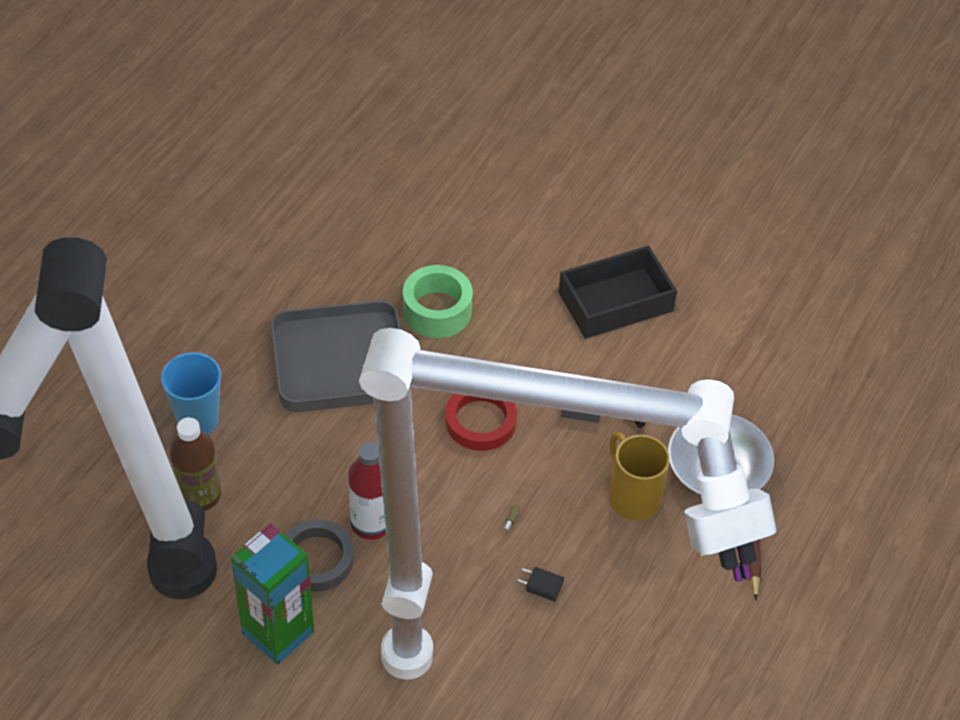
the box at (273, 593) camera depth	7.3 feet
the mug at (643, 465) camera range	8.3 feet
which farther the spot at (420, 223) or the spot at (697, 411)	the spot at (420, 223)
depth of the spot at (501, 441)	8.5 feet
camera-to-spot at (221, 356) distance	8.8 feet
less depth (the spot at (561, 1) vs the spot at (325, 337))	the spot at (325, 337)
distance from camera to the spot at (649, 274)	9.2 feet
